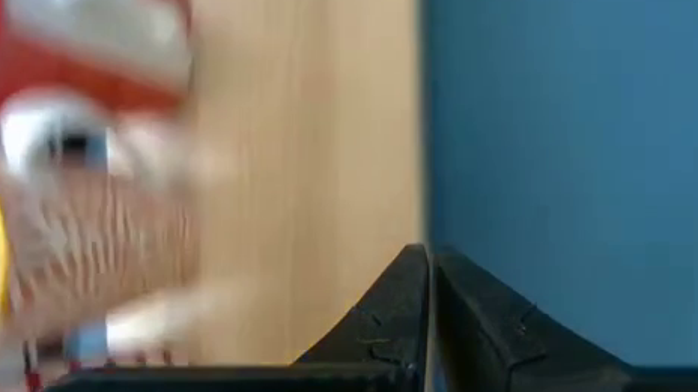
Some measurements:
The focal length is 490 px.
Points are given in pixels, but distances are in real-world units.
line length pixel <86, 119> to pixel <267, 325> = 5.0 in
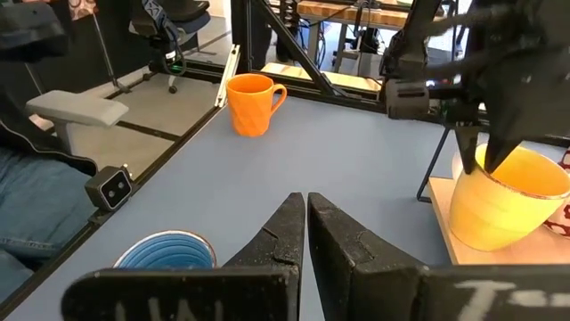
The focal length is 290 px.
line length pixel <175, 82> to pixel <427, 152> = 109.7 in
